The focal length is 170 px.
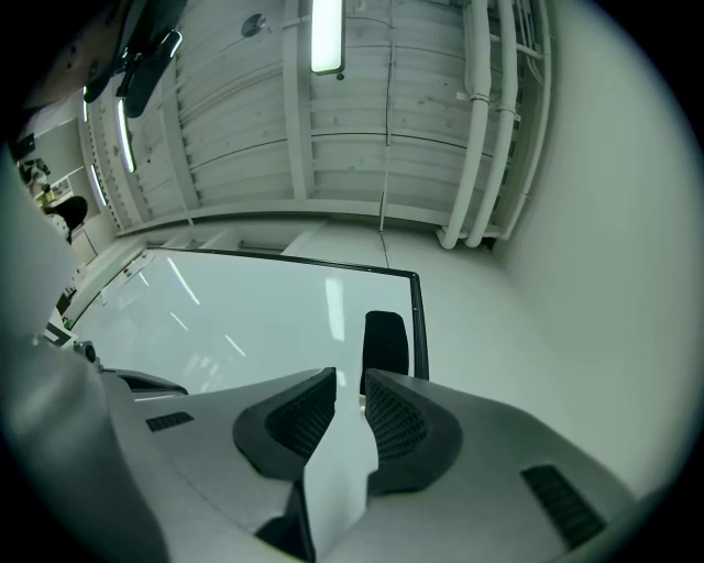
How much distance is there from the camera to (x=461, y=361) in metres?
0.518

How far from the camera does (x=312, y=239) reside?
3.854ft

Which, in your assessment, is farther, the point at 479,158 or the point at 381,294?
the point at 479,158

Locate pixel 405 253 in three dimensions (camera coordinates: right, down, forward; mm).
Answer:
(342, -209, 1065)

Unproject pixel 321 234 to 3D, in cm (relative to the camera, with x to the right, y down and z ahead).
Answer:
(-24.5, -38.4, 123.1)

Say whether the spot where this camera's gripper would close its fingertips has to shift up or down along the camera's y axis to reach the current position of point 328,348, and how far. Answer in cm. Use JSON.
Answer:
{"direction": "down", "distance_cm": 3.7}

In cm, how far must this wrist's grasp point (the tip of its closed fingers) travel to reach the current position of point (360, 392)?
10.9

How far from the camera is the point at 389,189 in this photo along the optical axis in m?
1.269

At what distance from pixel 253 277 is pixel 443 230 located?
1.311 meters

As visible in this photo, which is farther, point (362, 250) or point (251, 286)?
point (362, 250)

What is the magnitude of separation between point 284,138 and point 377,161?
82.7 centimetres

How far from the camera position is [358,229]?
133.1cm

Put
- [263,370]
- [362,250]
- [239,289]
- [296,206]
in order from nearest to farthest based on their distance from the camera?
[263,370] → [239,289] → [362,250] → [296,206]

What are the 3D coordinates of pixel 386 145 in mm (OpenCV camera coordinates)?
(250, -1064, 1040)

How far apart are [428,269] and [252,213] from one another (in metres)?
1.785

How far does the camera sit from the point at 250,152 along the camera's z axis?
1173mm

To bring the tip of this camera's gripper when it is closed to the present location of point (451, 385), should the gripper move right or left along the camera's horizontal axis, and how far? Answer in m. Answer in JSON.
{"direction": "right", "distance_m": 0.331}

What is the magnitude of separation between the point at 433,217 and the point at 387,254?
53.2 cm

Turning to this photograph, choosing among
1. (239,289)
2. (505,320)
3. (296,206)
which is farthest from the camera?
(296,206)

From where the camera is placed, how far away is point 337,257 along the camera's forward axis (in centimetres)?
98.7

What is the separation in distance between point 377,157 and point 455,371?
4.795 ft

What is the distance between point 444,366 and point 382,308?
0.428m

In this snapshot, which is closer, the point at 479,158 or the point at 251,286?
the point at 251,286

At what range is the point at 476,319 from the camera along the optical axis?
66.4 cm

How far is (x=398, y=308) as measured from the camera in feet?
0.926

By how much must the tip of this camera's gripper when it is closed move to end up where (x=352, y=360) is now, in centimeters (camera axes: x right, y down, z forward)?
(0.5, 4.9, 10.8)

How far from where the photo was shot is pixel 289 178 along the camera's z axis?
4.339ft
